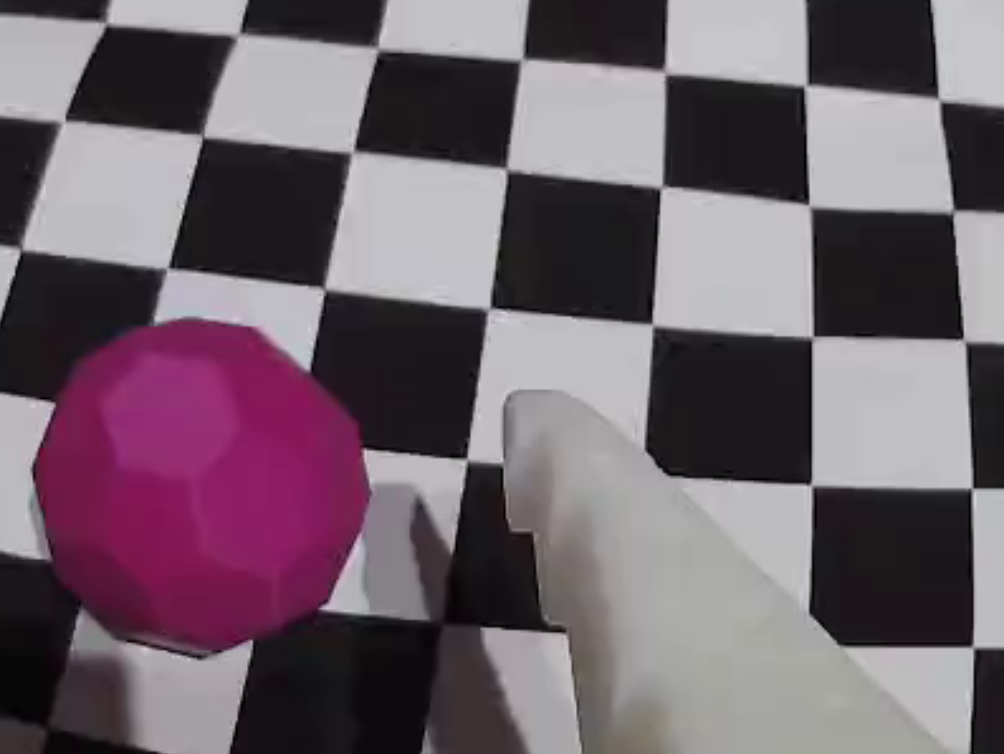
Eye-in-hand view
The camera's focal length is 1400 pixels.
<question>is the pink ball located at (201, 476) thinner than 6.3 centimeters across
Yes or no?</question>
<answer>yes</answer>
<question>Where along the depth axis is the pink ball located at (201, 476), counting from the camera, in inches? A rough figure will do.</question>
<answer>5</answer>
